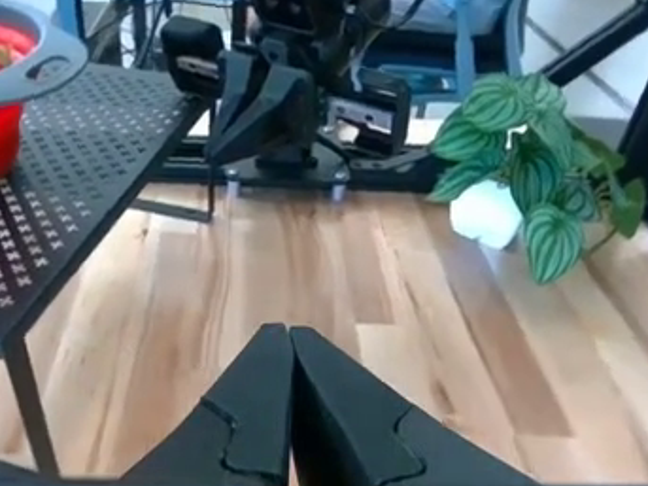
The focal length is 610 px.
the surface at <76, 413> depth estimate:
383 millimeters
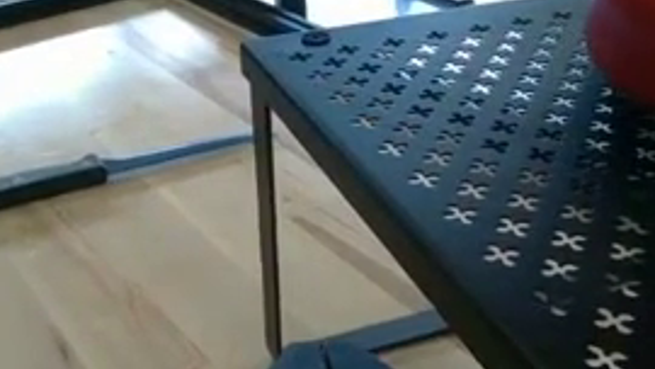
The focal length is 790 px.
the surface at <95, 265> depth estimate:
384 millimeters
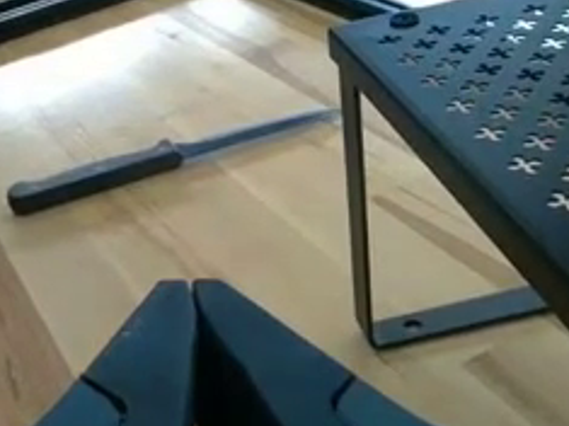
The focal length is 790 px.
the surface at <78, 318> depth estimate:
366 millimeters
